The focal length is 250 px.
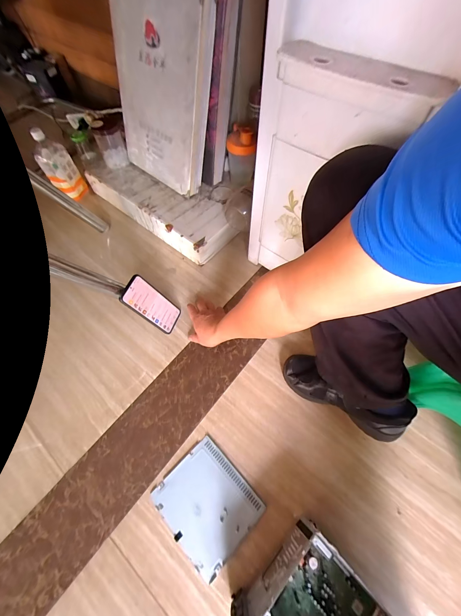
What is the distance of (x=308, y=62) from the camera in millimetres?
317

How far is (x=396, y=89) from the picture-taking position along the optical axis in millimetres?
284

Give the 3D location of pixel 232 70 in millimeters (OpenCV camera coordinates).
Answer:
(5, -616, 639)

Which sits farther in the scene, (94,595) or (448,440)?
(448,440)

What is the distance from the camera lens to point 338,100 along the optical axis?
32.3 centimetres

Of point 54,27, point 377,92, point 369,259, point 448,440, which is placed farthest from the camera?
point 54,27

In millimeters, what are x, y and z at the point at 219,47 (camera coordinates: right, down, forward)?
(-25, -598, 565)

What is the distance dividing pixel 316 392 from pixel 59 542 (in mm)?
589

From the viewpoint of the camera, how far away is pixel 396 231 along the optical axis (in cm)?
17.7

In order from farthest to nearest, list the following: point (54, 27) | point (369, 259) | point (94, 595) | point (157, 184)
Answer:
1. point (54, 27)
2. point (157, 184)
3. point (94, 595)
4. point (369, 259)

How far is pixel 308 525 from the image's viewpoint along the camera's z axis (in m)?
0.431

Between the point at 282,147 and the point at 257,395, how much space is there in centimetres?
51.2

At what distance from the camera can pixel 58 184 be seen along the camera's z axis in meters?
0.838

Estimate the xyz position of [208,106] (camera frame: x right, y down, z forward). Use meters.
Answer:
(-0.056, -0.515, 0.631)

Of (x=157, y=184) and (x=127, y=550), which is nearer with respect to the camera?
(x=127, y=550)

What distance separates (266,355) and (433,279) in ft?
1.526

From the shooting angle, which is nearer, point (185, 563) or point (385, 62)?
point (385, 62)

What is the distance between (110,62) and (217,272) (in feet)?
3.607

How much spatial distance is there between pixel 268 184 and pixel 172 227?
0.328 metres

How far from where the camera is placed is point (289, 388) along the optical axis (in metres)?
0.592

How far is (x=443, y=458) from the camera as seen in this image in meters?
0.520

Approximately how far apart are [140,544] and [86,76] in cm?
184.6

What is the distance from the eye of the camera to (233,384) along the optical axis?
597 millimetres
